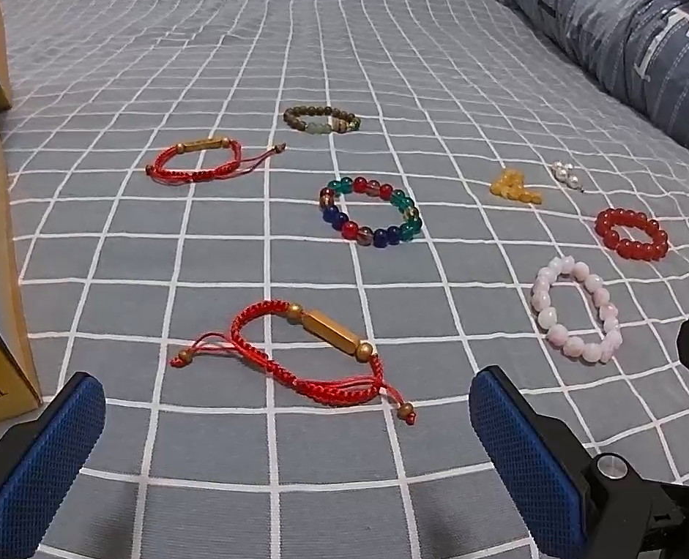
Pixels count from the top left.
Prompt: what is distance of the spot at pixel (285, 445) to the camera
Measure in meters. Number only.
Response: 0.171

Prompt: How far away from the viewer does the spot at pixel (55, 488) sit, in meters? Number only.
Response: 0.072

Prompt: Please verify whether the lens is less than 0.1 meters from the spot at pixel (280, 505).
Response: Nope

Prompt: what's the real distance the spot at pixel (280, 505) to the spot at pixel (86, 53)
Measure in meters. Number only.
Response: 0.666

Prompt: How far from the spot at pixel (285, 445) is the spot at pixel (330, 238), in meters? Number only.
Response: 0.133

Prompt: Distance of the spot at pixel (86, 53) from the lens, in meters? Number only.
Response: 0.525

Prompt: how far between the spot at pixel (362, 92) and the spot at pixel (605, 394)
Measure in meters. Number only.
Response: 0.383

